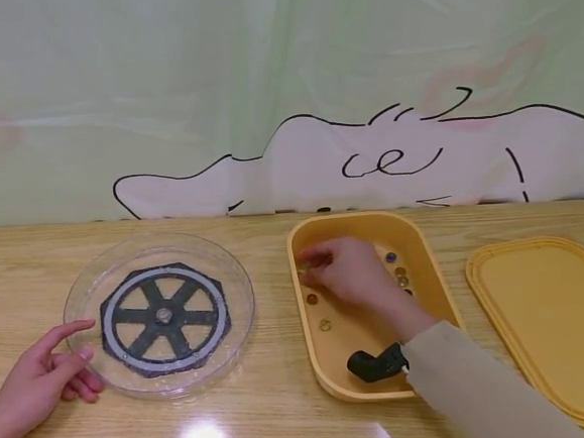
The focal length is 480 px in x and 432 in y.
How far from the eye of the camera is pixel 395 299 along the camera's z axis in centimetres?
50.5

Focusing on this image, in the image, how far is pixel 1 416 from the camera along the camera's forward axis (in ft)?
1.40

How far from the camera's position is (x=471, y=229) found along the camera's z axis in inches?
27.52

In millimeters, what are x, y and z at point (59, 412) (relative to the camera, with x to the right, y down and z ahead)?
(-257, 238, 496)

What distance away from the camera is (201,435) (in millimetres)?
496

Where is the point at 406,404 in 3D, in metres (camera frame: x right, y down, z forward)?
(0.120, 0.219, 0.534)

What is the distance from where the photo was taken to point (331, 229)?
0.62 m

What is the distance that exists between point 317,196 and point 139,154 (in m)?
0.25

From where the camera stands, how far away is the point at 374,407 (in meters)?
0.53

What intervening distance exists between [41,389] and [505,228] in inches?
24.41

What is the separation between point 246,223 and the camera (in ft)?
2.27

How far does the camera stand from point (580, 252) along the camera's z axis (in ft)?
2.25

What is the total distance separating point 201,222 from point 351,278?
0.860 ft

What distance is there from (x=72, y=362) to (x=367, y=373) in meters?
0.31

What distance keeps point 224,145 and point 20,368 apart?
347mm

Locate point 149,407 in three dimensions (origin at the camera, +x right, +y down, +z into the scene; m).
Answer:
(-0.157, 0.231, 0.510)

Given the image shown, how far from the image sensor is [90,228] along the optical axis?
2.201 ft
